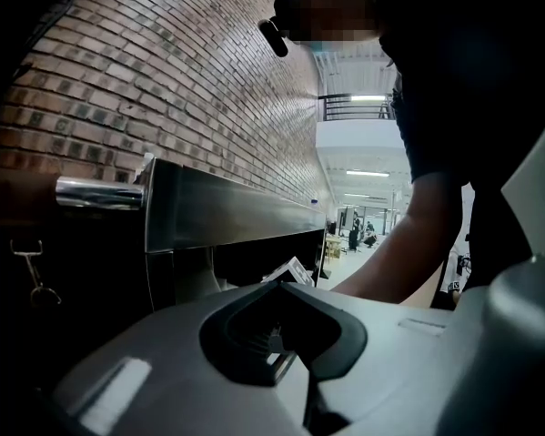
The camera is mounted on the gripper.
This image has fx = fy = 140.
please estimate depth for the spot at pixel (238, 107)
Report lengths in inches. About 27.6 in from the camera.
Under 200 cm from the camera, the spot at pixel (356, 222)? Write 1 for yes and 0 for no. 0
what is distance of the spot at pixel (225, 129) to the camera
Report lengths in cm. Maybe 65.7 cm.
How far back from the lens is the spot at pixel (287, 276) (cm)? I'd estimate 19.3 cm.
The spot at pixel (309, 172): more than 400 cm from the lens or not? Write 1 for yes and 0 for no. 0
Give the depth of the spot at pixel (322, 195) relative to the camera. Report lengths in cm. I'd estimate 348.4 cm.
